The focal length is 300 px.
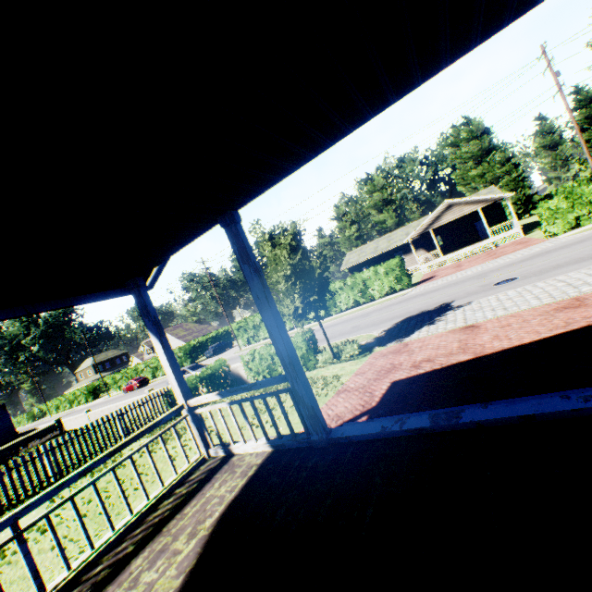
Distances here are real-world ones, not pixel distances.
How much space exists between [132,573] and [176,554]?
1.68ft

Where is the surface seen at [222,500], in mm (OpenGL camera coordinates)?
(-950, -2647, -3824)

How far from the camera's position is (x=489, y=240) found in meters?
31.5

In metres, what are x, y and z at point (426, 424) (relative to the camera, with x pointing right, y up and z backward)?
(1.53, -1.50, -3.47)

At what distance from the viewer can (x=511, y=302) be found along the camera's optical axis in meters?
11.5

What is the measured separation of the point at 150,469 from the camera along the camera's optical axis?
744 centimetres

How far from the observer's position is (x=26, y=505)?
336cm

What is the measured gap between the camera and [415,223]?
42.6 m

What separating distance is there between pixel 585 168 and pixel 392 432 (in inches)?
2955

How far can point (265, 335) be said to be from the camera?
35.2 metres

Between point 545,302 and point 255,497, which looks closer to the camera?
point 255,497

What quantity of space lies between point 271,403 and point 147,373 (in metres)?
45.5

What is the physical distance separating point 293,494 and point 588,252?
18.1m

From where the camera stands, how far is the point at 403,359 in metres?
9.76

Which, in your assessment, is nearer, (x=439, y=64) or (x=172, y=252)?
(x=439, y=64)

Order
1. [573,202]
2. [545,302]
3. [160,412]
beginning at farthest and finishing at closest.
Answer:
1. [573,202]
2. [160,412]
3. [545,302]

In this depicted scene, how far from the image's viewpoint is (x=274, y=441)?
180 inches

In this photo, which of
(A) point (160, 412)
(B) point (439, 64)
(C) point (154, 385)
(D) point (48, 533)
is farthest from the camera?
(C) point (154, 385)

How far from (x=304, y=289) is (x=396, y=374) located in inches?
204

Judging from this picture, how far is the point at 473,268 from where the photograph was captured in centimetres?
2325

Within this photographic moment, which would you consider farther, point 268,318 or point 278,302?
point 278,302

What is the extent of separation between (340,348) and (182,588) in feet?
36.1

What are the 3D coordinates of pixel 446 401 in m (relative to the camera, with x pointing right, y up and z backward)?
(2.86, -2.02, -5.64)
